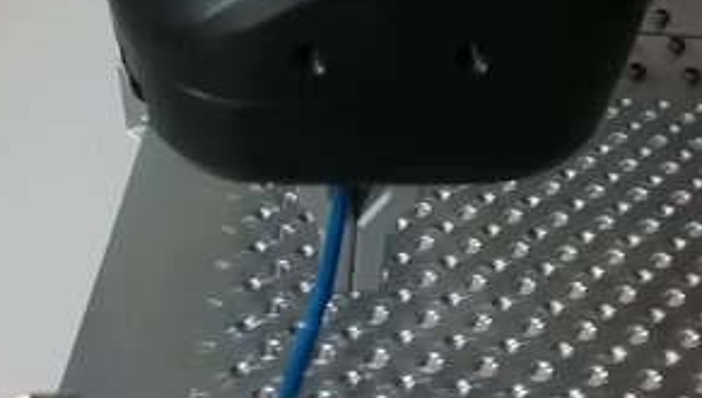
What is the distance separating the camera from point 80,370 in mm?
257

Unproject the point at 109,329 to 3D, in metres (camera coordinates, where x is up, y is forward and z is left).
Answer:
(-0.049, 0.270, 0.091)

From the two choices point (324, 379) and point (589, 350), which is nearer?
point (324, 379)

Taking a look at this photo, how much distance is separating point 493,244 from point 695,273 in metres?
0.084

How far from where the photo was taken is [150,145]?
0.346m

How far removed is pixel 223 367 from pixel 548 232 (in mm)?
155

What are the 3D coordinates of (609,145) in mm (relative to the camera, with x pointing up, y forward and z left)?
(26, 373, -126)

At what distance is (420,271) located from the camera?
304 millimetres

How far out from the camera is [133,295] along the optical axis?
0.925 ft

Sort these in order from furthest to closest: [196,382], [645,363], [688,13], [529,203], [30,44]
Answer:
[688,13], [30,44], [529,203], [645,363], [196,382]

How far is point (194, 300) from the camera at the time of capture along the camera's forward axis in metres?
0.283

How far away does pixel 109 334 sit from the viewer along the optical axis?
0.880ft

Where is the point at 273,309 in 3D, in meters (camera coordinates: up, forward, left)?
(-0.043, 0.282, 0.030)

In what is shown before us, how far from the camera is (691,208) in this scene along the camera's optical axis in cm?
34.6

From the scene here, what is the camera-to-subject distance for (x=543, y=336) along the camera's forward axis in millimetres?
286

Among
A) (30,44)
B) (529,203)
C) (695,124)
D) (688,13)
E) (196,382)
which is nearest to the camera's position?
(196,382)

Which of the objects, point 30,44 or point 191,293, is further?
point 30,44

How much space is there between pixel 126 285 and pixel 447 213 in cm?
14.2

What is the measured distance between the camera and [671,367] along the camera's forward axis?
28.2 cm

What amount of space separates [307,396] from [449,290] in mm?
76

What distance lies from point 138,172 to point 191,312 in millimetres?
85

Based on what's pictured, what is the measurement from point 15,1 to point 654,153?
0.403 metres

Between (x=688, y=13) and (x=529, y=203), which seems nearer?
(x=529, y=203)
